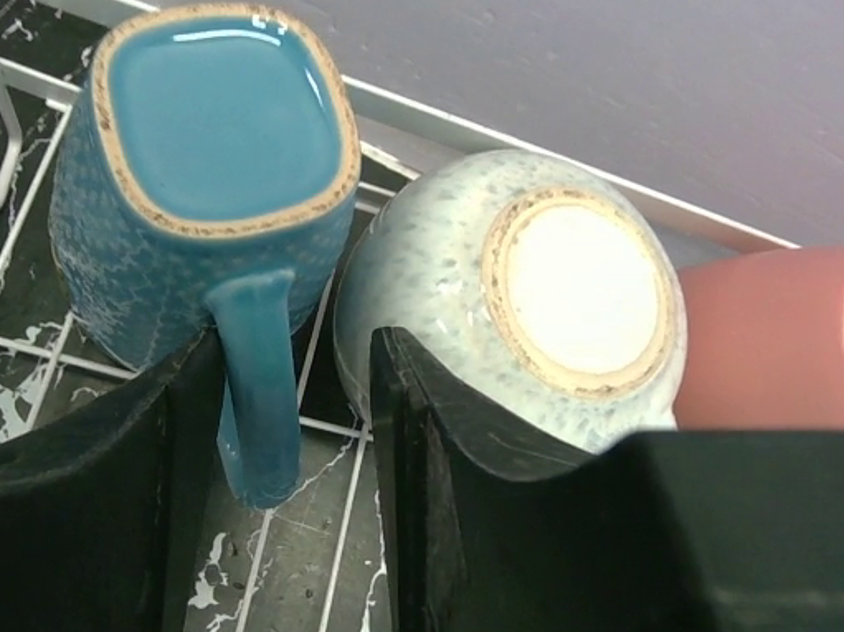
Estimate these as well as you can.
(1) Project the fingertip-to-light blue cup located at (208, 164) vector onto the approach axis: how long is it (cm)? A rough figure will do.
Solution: 1cm
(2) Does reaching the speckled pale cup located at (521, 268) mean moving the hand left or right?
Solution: Right
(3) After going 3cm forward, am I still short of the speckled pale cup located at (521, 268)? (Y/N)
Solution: N
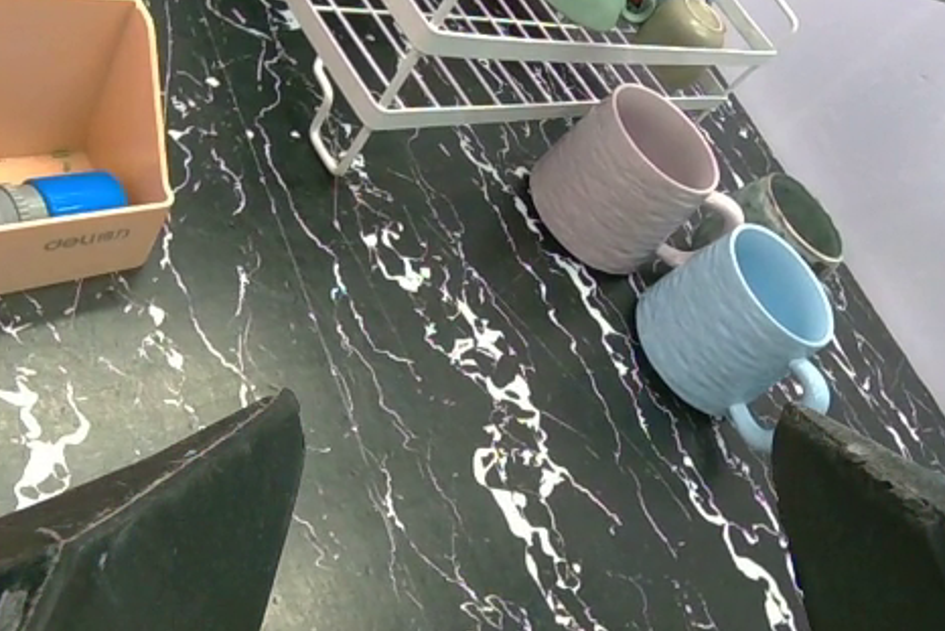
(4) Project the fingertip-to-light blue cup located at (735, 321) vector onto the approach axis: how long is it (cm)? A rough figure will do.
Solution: 22cm
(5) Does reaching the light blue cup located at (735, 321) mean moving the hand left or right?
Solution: Right
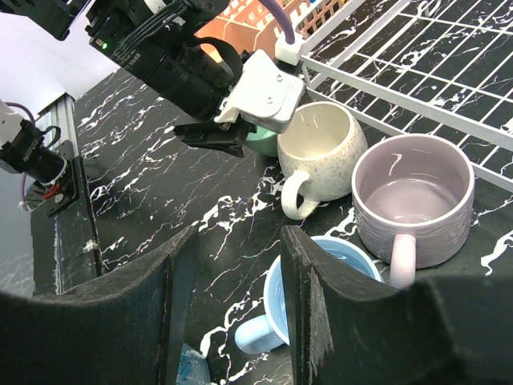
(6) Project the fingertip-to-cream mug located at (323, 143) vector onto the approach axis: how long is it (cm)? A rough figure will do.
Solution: 19cm
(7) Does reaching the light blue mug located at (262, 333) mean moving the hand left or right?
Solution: Right
